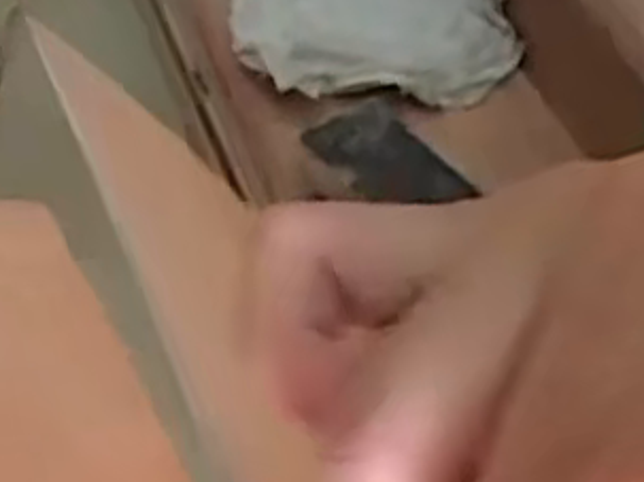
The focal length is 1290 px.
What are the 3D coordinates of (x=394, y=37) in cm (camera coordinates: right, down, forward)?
(4.3, -12.4, 79.0)

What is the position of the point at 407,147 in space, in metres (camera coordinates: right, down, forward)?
(0.047, -0.052, 0.731)

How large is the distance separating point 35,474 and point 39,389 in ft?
0.11

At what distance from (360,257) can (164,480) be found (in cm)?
22.5

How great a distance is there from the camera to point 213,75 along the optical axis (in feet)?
2.77

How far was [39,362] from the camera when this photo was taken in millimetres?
395

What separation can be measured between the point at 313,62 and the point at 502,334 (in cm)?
61.8

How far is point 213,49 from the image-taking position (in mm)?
834

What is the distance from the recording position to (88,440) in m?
0.38

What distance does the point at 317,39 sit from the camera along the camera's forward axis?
772mm

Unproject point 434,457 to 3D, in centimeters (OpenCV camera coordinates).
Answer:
(1.2, 2.3, 14.2)

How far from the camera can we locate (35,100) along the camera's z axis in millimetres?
979

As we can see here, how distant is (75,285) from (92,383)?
42 mm

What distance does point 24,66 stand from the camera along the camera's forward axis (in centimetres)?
97.9

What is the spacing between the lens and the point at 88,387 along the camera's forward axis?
397 millimetres

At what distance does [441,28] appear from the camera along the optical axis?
2.643ft
